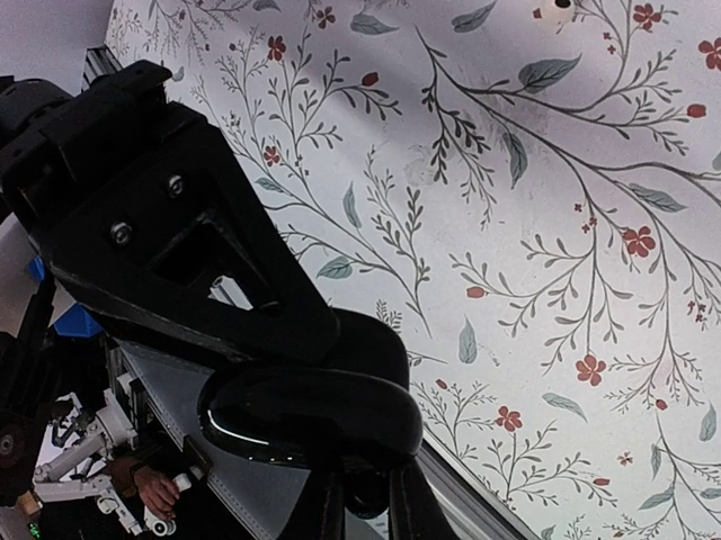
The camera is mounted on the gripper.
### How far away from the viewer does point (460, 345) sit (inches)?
8.6

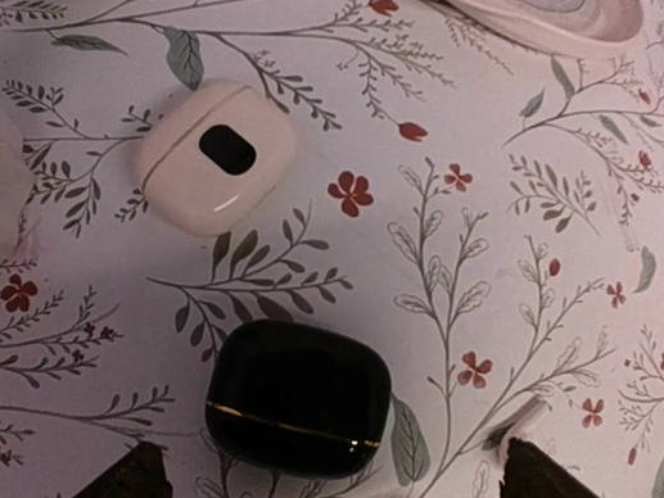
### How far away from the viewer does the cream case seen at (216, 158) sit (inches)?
5.1

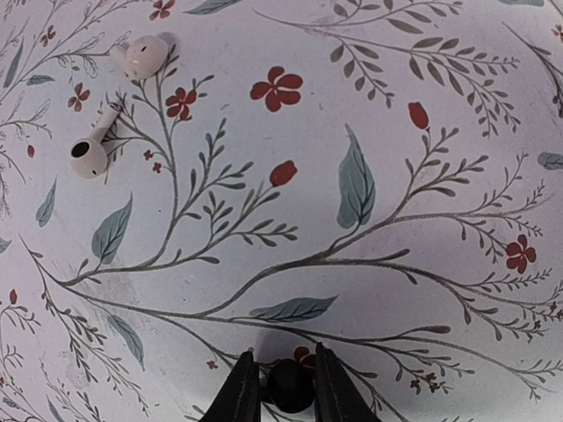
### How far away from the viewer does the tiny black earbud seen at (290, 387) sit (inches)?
3.6

